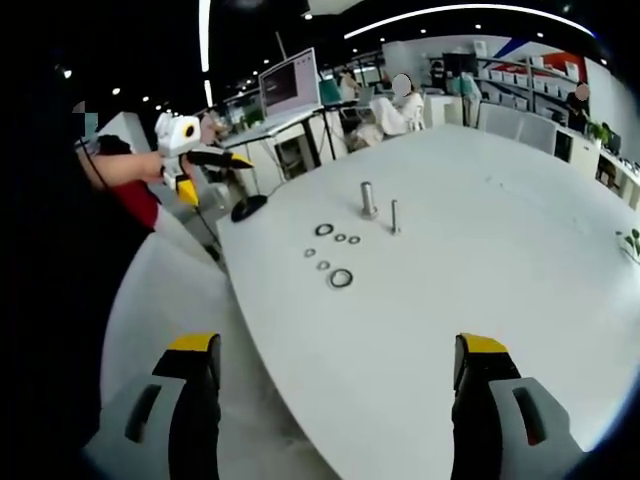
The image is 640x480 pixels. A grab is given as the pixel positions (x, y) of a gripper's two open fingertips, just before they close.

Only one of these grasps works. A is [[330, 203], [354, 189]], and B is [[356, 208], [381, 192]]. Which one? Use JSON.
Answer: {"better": "B", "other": "misses"}

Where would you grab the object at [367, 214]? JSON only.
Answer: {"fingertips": [[356, 199], [379, 200]]}

